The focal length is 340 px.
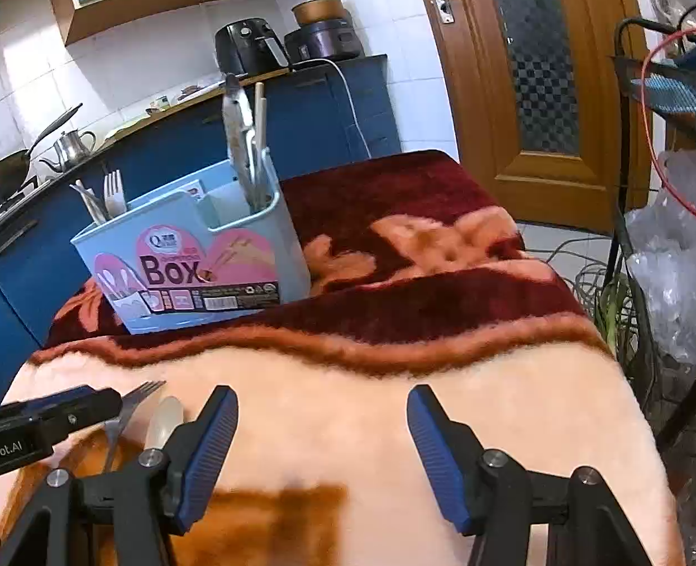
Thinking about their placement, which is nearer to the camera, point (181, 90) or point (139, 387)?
point (139, 387)

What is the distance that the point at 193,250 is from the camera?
227 millimetres

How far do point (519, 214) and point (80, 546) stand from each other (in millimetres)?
1547

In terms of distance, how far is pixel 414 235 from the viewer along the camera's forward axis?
0.956 ft

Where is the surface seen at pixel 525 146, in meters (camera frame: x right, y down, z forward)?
(0.710, -0.545, 1.154)

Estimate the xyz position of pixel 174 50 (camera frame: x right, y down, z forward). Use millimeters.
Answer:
(-698, -998, 1053)

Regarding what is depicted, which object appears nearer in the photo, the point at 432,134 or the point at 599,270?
the point at 599,270

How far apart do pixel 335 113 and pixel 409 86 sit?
0.434 m

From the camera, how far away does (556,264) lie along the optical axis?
109.4 cm

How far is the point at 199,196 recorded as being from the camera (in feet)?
0.867

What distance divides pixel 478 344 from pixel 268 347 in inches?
5.17

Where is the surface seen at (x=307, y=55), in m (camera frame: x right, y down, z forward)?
(-0.150, -0.972, 1.215)

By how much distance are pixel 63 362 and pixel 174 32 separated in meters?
1.446

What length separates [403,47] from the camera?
122.2 cm

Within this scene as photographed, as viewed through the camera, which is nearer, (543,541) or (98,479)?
(98,479)

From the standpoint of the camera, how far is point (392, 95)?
1418mm

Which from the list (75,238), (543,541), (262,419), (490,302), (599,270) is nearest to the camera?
(543,541)

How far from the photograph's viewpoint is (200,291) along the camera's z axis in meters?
0.246

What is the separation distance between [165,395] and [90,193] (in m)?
0.222

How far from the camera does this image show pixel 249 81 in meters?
0.838

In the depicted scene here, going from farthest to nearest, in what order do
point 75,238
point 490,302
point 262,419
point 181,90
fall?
1. point 181,90
2. point 75,238
3. point 490,302
4. point 262,419

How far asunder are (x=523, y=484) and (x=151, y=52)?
1.585m

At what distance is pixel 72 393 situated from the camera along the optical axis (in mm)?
153
